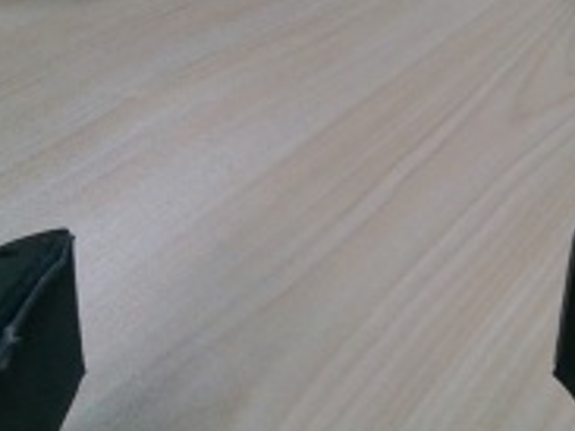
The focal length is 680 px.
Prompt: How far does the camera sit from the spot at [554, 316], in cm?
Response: 19.1 cm.

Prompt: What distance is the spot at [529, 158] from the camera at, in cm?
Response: 22.2 cm.

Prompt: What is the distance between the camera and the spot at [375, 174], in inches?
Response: 7.7 in.

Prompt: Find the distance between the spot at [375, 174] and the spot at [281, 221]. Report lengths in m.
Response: 0.036 m.

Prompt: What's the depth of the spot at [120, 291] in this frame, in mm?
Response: 152 mm.

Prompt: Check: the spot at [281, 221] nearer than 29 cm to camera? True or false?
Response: True.

